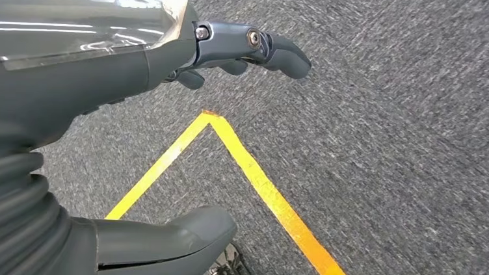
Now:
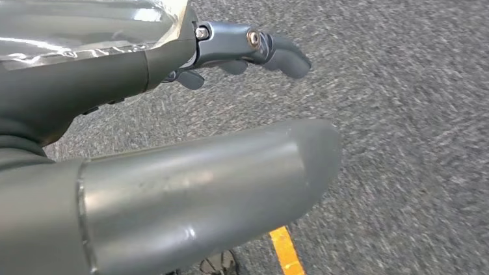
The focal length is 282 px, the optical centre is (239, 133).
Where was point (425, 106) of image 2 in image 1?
[338, 21]
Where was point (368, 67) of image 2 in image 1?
[287, 3]
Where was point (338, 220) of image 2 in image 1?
[291, 133]
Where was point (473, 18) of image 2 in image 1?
out of view
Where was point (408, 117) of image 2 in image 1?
[327, 33]
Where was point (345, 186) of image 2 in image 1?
[291, 104]
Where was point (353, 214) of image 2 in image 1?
[302, 124]
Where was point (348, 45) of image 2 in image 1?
out of view
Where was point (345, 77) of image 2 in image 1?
[270, 17]
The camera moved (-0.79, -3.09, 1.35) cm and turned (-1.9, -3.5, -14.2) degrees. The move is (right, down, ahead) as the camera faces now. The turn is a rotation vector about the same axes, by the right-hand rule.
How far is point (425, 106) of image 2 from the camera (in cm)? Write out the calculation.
Same point in image 1: (338, 21)
Lens distortion: small
Corrected for the turn = (338, 21) rotated by (1.9, 3.5, 14.2) degrees = (386, 38)
Parallax in y = 38 - 106 = -68 px
Pixels from centre = 38 - 133 = -95 px
Depth = (focal length * move down - pixels from centre * move ahead) / parallax = (282 * (-3.09) - (-95) * 1.35) / (-68) = (-871.38 - (-128.25)) / (-68) = -743.13 / (-68) = 10.9 cm
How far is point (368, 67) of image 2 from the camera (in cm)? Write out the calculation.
Same point in image 1: (287, 3)
Lens distortion: small
Corrected for the turn = (287, 3) rotated by (1.9, 3.5, 14.2) degrees = (338, 8)
Parallax in y = 8 - 67 = -59 px
Pixels from centre = 8 - 133 = -125 px
Depth = (focal length * move down - pixels from centre * move ahead) / parallax = (282 * (-3.09) - (-125) * 1.35) / (-59) = (-871.38 - (-168.75)) / (-59) = -702.63 / (-59) = 11.9 cm
